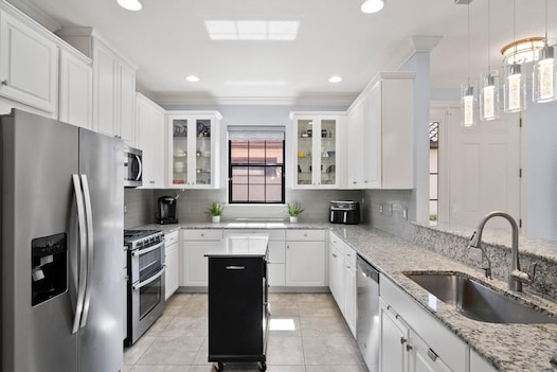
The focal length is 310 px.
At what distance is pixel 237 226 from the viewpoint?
4.16 metres

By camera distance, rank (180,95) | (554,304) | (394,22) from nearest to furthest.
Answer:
(554,304), (394,22), (180,95)

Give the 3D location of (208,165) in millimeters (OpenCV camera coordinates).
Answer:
(-1002, -285, 4472)

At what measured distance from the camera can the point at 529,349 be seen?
938 millimetres

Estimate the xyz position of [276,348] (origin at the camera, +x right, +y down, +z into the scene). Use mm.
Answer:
(-13, 1406, 2694)

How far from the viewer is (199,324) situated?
317cm

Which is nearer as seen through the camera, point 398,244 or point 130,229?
point 398,244

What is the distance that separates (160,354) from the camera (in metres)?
2.60

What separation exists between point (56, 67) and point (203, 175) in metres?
2.39

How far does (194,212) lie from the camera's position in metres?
4.67

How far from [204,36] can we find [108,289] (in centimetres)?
217

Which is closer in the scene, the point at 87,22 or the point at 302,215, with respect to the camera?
the point at 87,22

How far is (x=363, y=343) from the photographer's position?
7.68 ft

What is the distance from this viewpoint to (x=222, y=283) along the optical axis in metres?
2.31

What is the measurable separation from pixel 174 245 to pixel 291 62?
256cm

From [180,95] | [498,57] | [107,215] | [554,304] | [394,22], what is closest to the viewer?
[554,304]

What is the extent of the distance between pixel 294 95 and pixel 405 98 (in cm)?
195

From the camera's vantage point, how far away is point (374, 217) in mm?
4142

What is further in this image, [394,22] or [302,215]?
[302,215]

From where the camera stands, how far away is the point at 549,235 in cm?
377

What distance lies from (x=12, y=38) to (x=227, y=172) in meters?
3.08

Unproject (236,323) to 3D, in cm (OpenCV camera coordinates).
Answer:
(-31, 103, 234)

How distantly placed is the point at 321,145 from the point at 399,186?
5.61 feet
